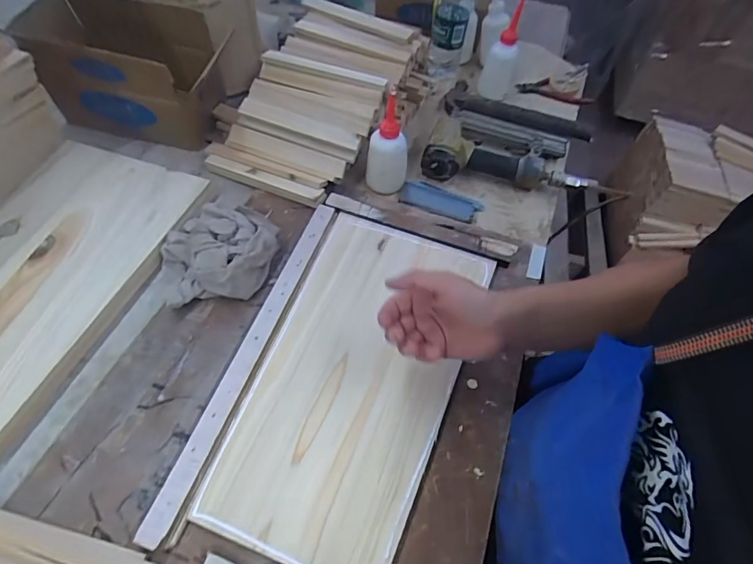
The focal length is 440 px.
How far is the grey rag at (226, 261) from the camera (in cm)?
57.8
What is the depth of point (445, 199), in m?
0.696
